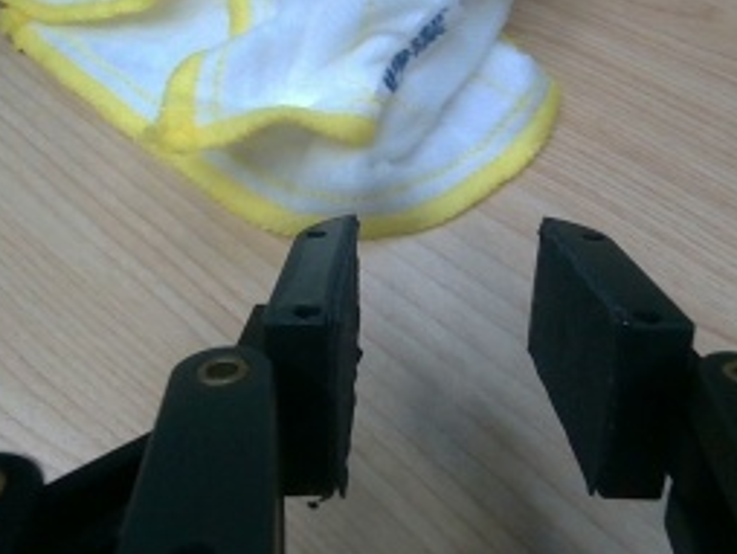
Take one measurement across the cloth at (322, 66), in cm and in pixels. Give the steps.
Actual size ≈ 14.0 cm
Edge pixels: (42, 66), (535, 66)
Size in the image = 535 - 42 = 493 px
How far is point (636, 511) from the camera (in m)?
0.12
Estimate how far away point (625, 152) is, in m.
0.16
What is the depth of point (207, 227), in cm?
15.4
